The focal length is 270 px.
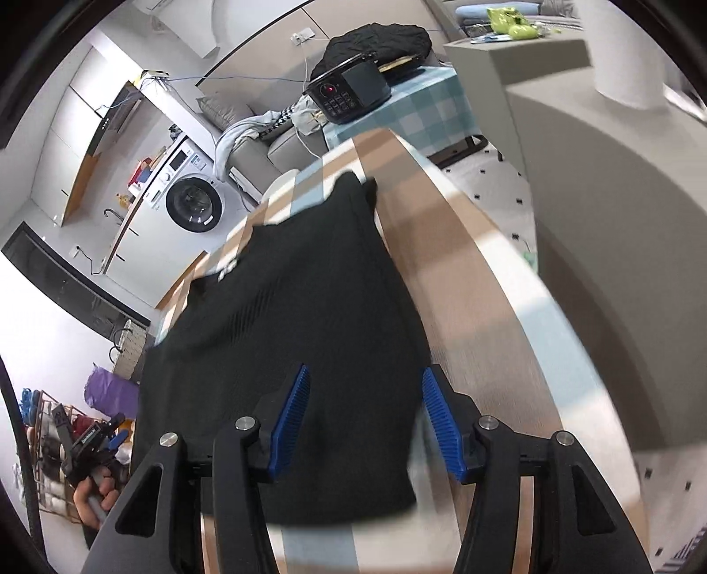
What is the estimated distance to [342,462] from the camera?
15.4cm

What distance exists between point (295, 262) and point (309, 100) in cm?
160.8

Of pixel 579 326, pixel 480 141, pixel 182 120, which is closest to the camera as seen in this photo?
pixel 579 326

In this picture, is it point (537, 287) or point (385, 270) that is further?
point (385, 270)

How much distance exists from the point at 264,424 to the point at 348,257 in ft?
0.600

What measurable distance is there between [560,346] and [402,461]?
0.373ft

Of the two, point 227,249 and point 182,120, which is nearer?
point 227,249

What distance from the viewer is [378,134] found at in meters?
0.405

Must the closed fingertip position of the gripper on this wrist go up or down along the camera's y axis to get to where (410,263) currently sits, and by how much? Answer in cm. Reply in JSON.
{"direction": "up", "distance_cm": 7.0}

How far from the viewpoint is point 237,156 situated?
1.448 m

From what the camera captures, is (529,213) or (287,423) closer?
(287,423)

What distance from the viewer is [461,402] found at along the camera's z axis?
0.291 feet

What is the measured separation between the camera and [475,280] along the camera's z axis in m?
0.176

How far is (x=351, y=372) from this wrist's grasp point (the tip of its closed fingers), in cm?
5.8

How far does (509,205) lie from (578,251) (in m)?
0.610

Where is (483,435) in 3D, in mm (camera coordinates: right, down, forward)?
(36, 39, 70)

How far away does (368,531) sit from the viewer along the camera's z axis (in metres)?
0.126

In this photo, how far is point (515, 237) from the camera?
69.3 centimetres

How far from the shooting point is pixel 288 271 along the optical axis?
0.281m

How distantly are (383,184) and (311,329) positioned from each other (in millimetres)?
196

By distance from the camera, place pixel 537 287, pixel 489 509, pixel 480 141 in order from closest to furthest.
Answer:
pixel 489 509 → pixel 537 287 → pixel 480 141

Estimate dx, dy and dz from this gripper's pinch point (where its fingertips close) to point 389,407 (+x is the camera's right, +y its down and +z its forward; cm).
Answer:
(1.5, 2.8, 3.2)

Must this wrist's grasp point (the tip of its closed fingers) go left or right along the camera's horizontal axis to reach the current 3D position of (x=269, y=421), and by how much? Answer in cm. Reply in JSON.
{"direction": "left", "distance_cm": 3.2}

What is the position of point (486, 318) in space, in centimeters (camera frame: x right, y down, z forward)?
(7.7, 0.8, 15.8)

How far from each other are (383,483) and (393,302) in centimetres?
12.5

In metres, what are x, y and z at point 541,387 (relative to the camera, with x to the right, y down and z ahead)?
(0.096, 0.045, 0.120)

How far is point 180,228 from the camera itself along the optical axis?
1.964m
